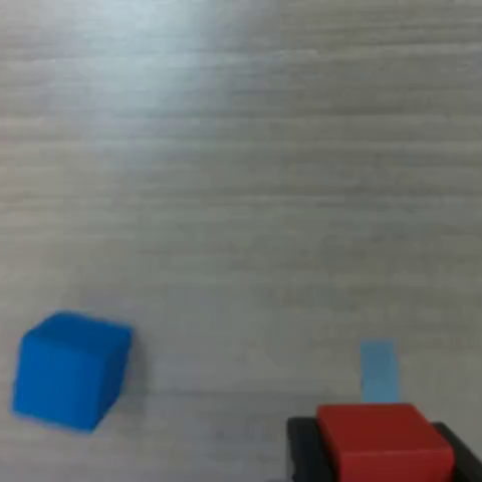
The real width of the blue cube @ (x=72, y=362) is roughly 34 mm.
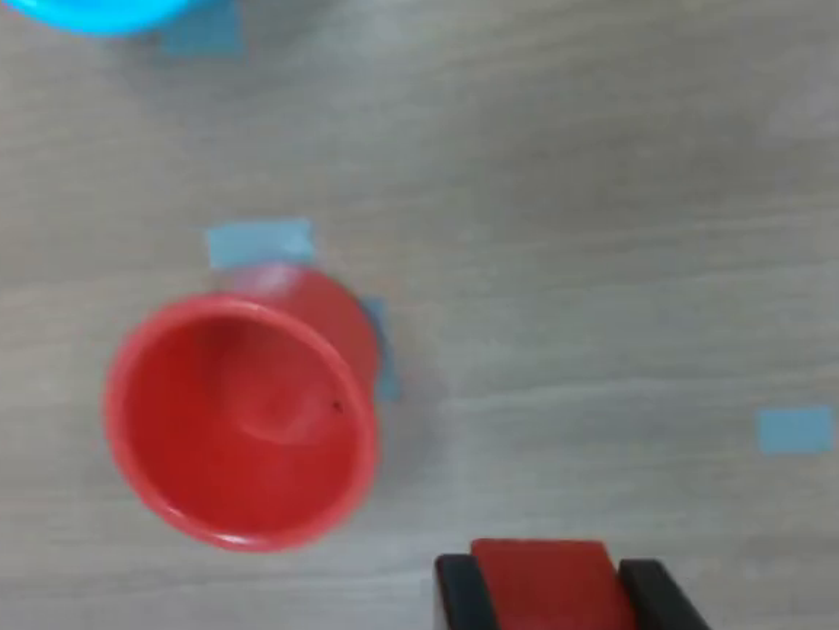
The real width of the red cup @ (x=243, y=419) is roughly 94 mm.
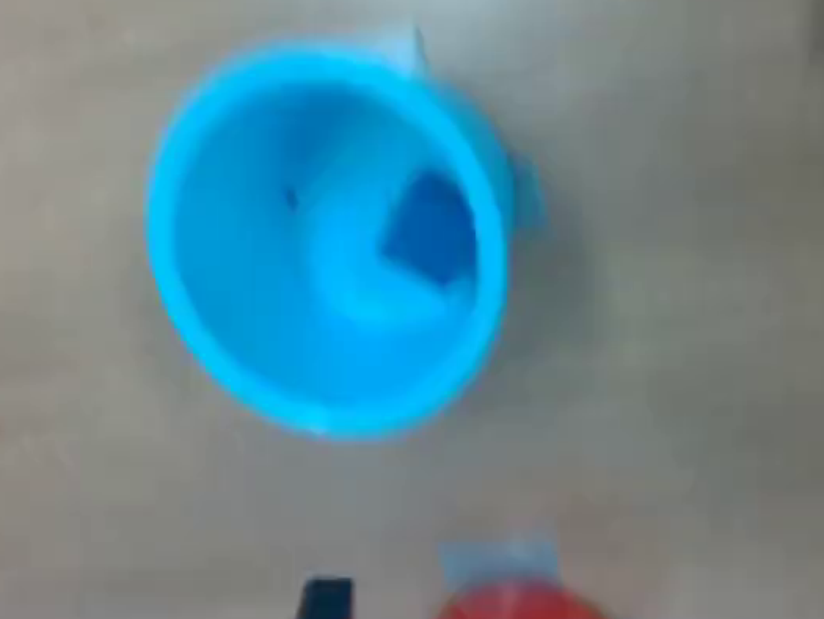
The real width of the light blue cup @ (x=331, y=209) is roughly 101 mm.
